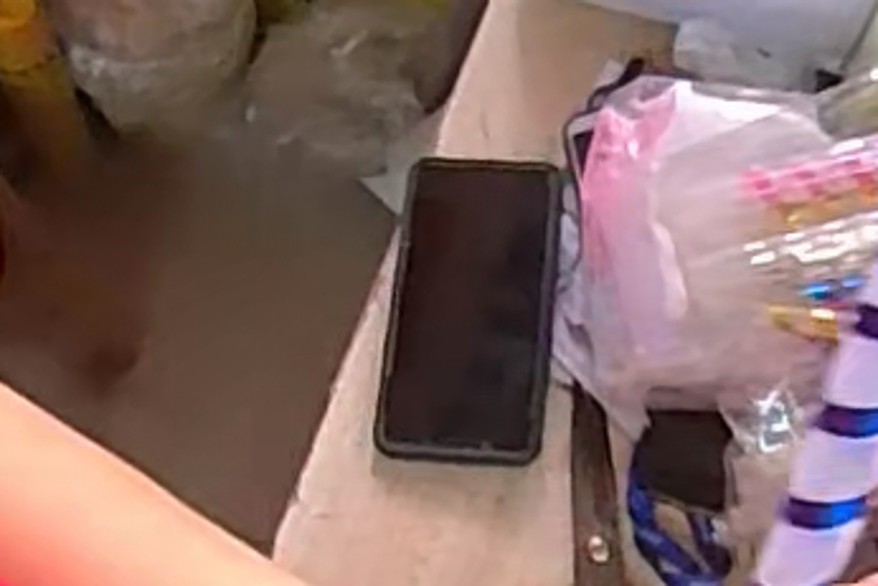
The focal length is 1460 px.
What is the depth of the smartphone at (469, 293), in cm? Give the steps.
Edge pixels: (483, 159), (457, 466)
True size parallel to the image plane: about 14.0 cm
Apparent size = sqrt((483 - 457)^2 + (466 - 159)^2) = 308 px
Depth = focal length * true size / apparent size = 1460 * 14.0 / 308 = 66.4 cm
